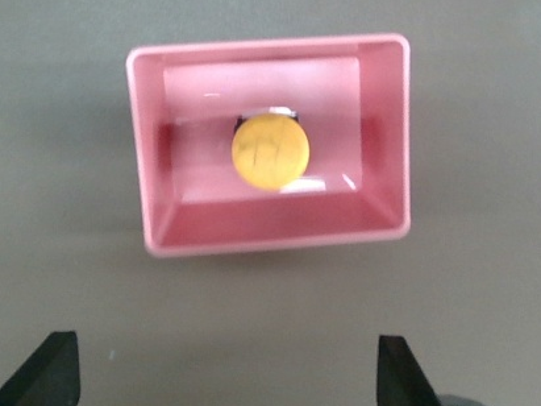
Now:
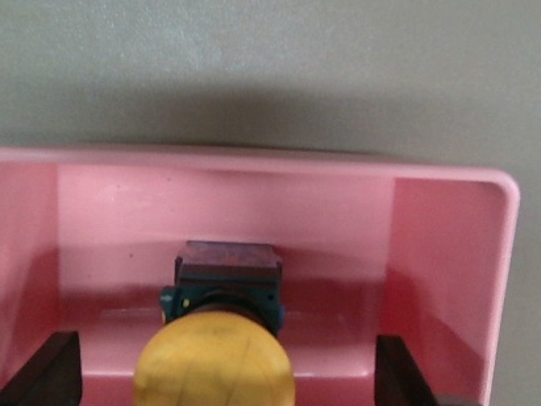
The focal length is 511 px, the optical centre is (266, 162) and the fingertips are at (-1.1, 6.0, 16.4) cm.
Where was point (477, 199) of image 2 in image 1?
[391, 55]
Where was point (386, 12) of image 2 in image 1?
out of view
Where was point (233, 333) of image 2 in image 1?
[276, 119]
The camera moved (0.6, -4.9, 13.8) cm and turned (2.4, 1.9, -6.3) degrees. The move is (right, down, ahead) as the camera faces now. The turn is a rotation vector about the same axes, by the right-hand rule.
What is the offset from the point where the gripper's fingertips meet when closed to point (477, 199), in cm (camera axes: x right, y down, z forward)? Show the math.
Match in image 1: (391, 55)
Lens distortion: small
With the camera's turn undone = (391, 55) rotated by (-2.4, -1.9, 6.3) degrees = (382, 91)
Parallax in y = 91 − 199 = -108 px
Pixels from centre = 91 − 162 = -71 px
Depth = (focal length × move down − pixels from centre × move ahead) ÷ parallax = (511 × (-4.9) − (-71) × 13.8) ÷ (-108) = (-2503.9 − (-979.8)) ÷ (-108) = -1524.1 ÷ (-108) = 14.1 cm
Right of the camera = (x − centre x) × depth ÷ focal length = (477 − 266) × 14.1 ÷ 511 = 5.8 cm
Down from the camera = (y − centre y) × depth ÷ focal length = (199 − 162) × 14.1 ÷ 511 = 1.0 cm
Offset = (right, down, depth) − fingertips = (5.8, 1.0, 14.1) − (-1.1, 6.0, 16.4) = (6.9, -5.0, -2.3) cm
Between the fingers? no
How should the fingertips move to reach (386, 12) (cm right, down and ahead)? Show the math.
Match in image 1: out of view, so can't triangulate
Depth ≈ 18.7 cm
Right of the camera = (x − centre x) × depth ÷ focal length = (386 − 266) × 18.7 ÷ 511 = 4.4 cm
Down from the camera = (y − centre y) × depth ÷ focal length = (12 − 162) × 18.7 ÷ 511 = -5.5 cm
Offset = (right, down, depth) − fingertips = (4.4, -5.5, 18.7) − (-1.1, 6.0, 16.4) = (5.5, -11.5, 2.3) cm
Between the fingers? no
